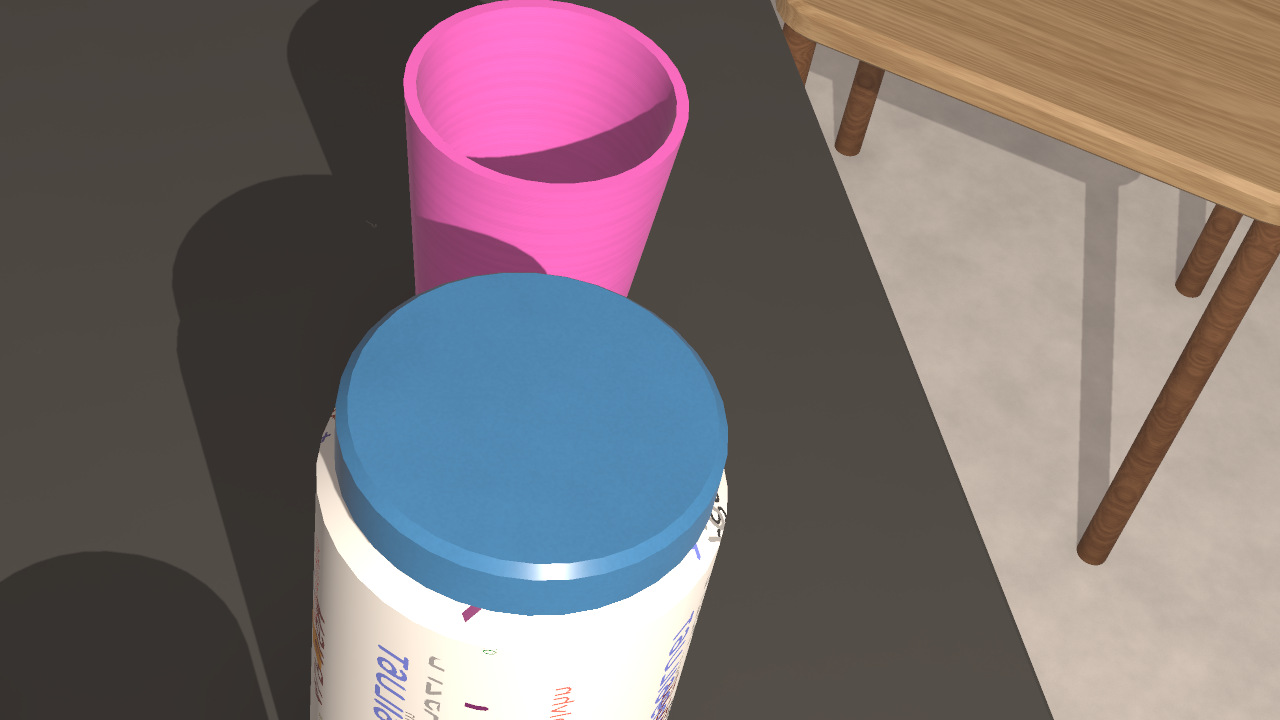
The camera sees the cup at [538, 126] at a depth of fifty-one centimetres.
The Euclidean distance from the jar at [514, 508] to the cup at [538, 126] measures nineteen centimetres.
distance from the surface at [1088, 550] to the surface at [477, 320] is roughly one hundred forty-three centimetres
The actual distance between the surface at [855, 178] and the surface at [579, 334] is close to one hundred sixty-seven centimetres.
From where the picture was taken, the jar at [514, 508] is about thirty-three centimetres away.
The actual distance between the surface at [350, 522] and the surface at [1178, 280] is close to one hundred seventy-three centimetres.
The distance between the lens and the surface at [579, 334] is thirty-six centimetres.
